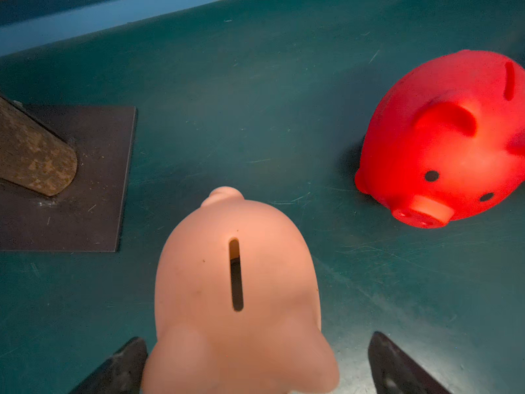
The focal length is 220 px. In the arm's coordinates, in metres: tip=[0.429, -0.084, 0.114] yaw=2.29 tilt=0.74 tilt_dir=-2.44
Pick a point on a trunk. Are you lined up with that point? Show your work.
Trunk: pixel (6, 136)
Spot straight below the gripper: (254, 301)
Gap right in the image ≈ -0.166 m
Gap up in the image ≈ 0.106 m
Image right, in the arm's axes = (cos(yaw), sin(yaw)) = (cos(2.29), sin(2.29)) = (-0.659, 0.752)
Image up, in the arm's axes = (-sin(yaw), cos(yaw)) = (-0.752, -0.659)
Move = gap right × image right + gap up × image up = -0.166 × (-0.659, 0.752) + 0.106 × (-0.752, -0.659) = (0.030, -0.195) m
New position = tip + move = (0.429, -0.084) + (0.030, -0.195) = (0.459, -0.279) m
Length of the move = √(0.030² + (-0.195)²) = 0.197 m
Lined up (within 0.02 m)? 0.197 ≥ 0.02, so no
